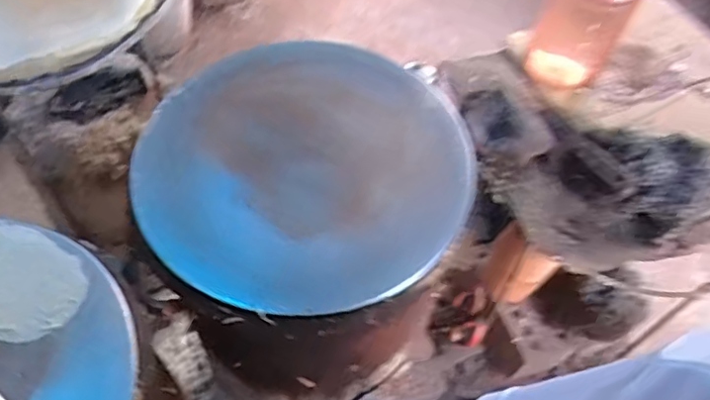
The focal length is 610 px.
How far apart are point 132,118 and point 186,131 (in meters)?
0.350

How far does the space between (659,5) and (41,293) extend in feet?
3.189

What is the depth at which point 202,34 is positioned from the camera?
82.44 inches

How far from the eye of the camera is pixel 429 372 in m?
1.075

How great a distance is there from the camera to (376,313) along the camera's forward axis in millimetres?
603

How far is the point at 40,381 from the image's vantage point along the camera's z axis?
495mm

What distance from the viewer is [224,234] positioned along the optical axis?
2.060 feet

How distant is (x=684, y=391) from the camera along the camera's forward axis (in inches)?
8.24

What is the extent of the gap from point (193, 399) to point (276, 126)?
0.751m

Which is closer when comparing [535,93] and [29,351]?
[29,351]

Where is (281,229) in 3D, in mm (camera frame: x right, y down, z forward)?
(-79, 31, 635)

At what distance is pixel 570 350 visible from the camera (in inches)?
42.82

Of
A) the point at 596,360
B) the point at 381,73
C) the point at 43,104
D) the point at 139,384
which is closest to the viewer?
the point at 139,384

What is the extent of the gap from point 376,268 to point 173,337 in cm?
74.0

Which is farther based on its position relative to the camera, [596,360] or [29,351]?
[596,360]

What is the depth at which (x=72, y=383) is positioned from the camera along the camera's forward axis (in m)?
0.497

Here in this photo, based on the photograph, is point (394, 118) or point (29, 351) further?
point (394, 118)

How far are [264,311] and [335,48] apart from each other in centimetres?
35.6

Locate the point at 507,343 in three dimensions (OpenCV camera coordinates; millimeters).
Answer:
(259, 246, 1060)

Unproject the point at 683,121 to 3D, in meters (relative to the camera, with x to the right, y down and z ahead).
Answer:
(0.437, -0.103, 0.871)

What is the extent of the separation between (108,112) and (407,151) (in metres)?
0.560

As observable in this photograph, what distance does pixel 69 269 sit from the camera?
56.1 cm

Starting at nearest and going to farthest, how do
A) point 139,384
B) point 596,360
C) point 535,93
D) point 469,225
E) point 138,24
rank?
point 139,384 < point 469,225 < point 138,24 < point 535,93 < point 596,360
